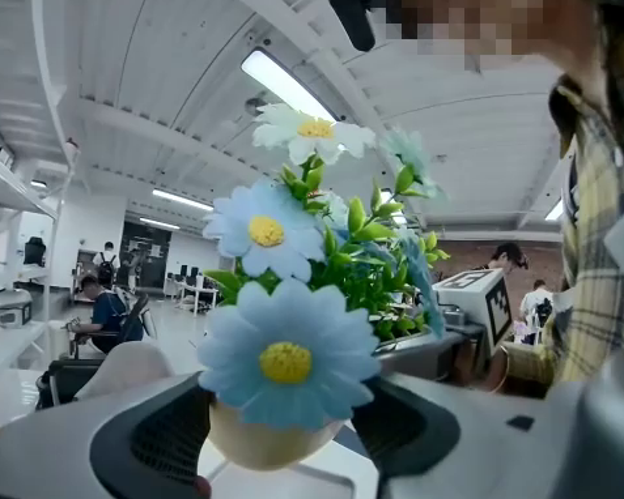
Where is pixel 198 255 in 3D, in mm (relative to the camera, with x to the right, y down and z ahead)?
(-2837, 97, 4454)

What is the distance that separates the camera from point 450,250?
12.953 feet

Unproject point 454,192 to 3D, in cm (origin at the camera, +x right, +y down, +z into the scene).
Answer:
(243.8, -100.5, 309.9)

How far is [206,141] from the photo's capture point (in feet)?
10.095

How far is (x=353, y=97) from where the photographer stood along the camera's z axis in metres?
1.682

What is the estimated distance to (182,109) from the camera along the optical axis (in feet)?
7.406

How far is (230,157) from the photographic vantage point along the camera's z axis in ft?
11.606

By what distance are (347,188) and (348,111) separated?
1.971 metres

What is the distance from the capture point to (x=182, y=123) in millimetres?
2586

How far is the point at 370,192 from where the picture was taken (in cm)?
399.1

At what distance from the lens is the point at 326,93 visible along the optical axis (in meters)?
1.985

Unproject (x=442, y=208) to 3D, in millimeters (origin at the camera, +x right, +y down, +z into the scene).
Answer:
(2589, -851, 3687)

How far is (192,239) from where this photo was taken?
4529mm
